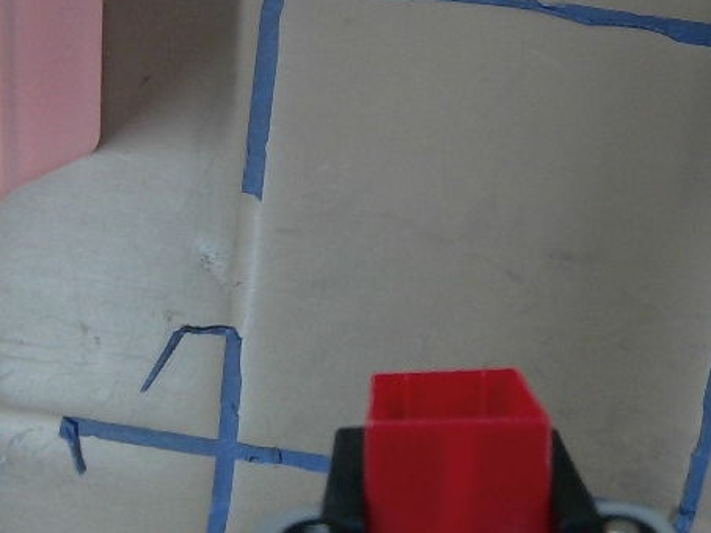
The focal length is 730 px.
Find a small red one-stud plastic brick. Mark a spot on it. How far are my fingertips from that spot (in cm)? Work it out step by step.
Where the fingertips would meet: pixel (447, 477), depth ≈ 16.0 cm
Small red one-stud plastic brick: pixel (457, 441), depth ≈ 12.2 cm
Forward = object depth - fingertip depth = 12.2 - 16.0 = -3.8 cm
Right of the fingertips ≈ -0.1 cm
Down from the fingertips ≈ -2.0 cm
Straight-line distance = √(forward² + right² + down²) = √((-3.8)² + (-0.1)² + (-2.0)²) = 4.3 cm
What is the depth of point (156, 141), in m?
0.347
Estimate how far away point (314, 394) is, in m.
0.368
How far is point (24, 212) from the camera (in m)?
0.356
